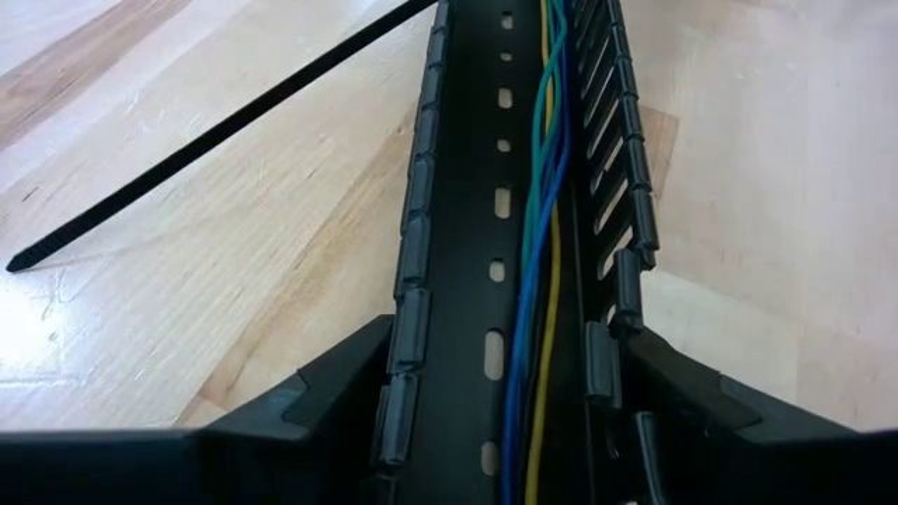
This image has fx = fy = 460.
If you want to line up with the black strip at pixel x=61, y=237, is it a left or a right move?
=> Left
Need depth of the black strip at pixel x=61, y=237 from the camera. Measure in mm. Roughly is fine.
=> ~127 mm
